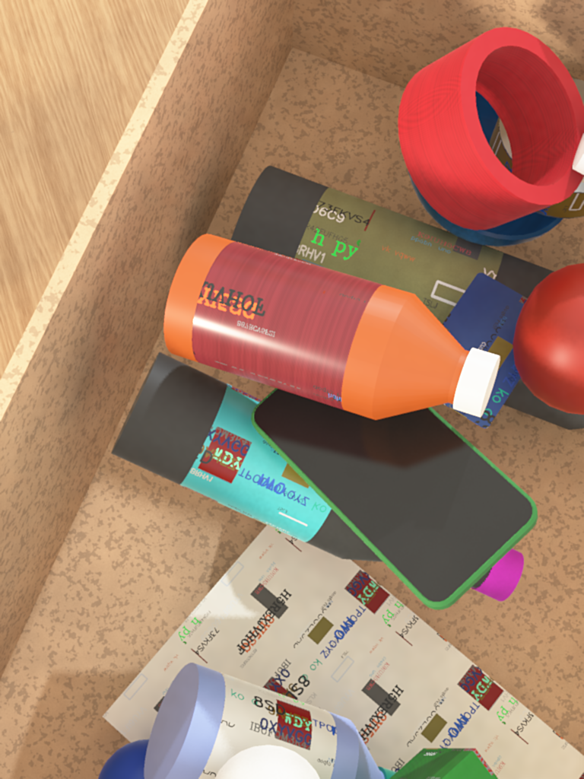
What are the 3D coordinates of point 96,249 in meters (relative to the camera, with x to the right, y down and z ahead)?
(-0.094, -0.067, 0.542)

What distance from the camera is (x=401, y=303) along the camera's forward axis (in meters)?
0.519

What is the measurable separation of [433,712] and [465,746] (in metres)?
0.026

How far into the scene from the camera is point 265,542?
686 millimetres

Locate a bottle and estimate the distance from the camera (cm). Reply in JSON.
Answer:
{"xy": [318, 333], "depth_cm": 51.7}

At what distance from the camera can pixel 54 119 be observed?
789 mm

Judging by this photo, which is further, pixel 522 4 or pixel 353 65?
pixel 353 65

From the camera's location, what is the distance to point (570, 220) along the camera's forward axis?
2.534ft

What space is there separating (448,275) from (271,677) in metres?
0.258

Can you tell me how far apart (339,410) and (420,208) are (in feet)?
0.827

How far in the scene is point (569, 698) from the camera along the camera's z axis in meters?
0.683

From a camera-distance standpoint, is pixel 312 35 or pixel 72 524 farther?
pixel 312 35

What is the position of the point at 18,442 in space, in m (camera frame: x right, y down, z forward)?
(-0.131, 0.025, 0.539)

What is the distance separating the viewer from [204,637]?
2.196 feet

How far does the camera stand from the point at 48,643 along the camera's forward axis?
68.6cm

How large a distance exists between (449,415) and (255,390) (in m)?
0.127

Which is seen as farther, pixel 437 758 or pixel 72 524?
pixel 72 524

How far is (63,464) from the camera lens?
2.076 feet
